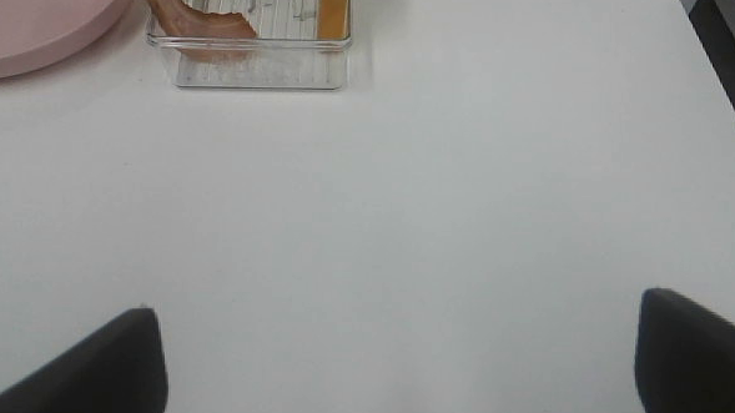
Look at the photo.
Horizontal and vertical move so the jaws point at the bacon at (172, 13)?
14.1 centimetres to the left and 2.6 centimetres up.

